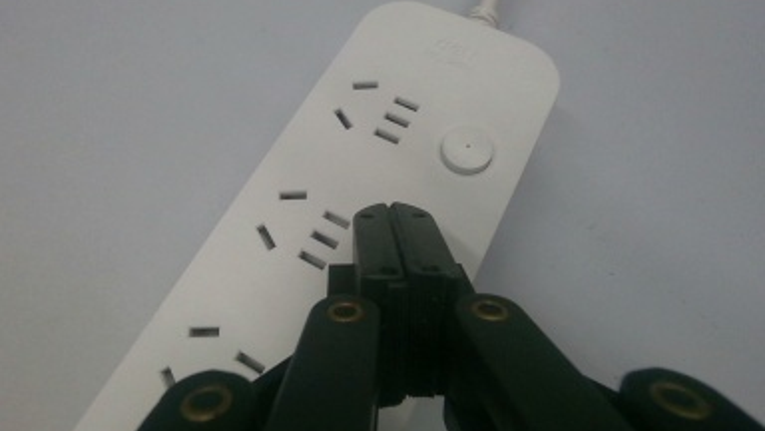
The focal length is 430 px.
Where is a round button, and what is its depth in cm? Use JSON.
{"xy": [467, 150], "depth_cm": 12.1}
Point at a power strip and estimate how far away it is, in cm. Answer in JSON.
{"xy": [415, 128], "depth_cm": 12.6}
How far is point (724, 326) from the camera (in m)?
0.132
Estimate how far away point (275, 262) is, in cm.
11.3
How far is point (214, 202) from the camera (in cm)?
15.5
